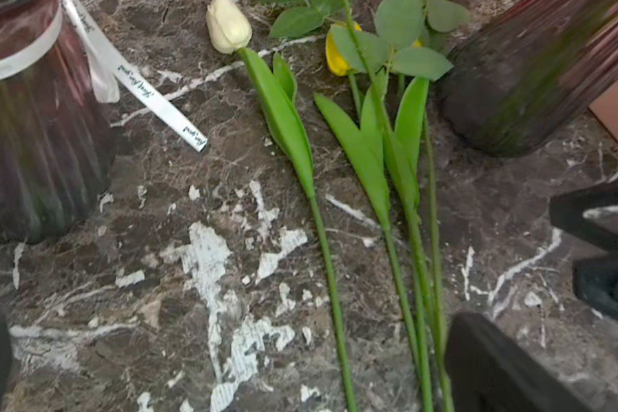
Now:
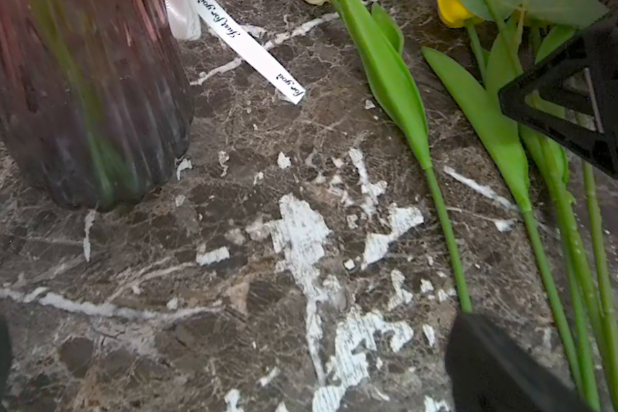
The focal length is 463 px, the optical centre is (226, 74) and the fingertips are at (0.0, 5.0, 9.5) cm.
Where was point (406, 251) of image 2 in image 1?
[292, 266]
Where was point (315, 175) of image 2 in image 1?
[220, 204]
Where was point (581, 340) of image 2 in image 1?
[421, 331]
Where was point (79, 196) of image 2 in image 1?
[10, 231]
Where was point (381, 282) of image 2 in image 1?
[271, 294]
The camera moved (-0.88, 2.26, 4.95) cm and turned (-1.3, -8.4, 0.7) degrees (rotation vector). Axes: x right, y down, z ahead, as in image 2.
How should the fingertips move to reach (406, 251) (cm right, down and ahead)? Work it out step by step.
Same point in image 1: (292, 266)
Lens distortion: small
Without the rotation = (292, 266) rotated by (1.3, 8.4, -0.7) degrees = (365, 259)
Parallax in x = 365 - 406 = -41 px
Pixels from centre = 365 - 226 = 139 px
Depth = (focal length * move right - pixels from centre * move ahead) / parallax = (463 * (-0.88) - 139 * 4.95) / (-41) = (-407.44 - 688.05) / (-41) = -1095.49 / (-41) = 26.7 cm
Right of the camera ~ 10.5 cm
Down from the camera ~ 9.6 cm
Offset = (right, down, depth) - fingertips = (10.5, 9.6, 26.7) - (0.0, 5.0, 9.5) = (10.5, 4.6, 17.2) cm
Would the fingertips close on that exact spot? no
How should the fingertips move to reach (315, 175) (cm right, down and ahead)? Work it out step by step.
Same point in image 1: (220, 204)
Lens distortion: small
Without the rotation = (220, 204) rotated by (1.3, 8.4, -0.7) degrees = (290, 193)
Parallax in x = 290 - 315 = -25 px
Pixels from centre = 290 - 226 = 64 px
Depth = (focal length * move right - pixels from centre * move ahead) / parallax = (463 * (-0.88) - 64 * 4.95) / (-25) = (-407.44 - 316.8) / (-25) = -724.24 / (-25) = 29.0 cm
Right of the camera ~ 5.6 cm
Down from the camera ~ 5.9 cm
Offset = (right, down, depth) - fingertips = (5.6, 5.9, 29.0) - (0.0, 5.0, 9.5) = (5.6, 0.9, 19.5) cm
Would the fingertips close on that exact spot? no
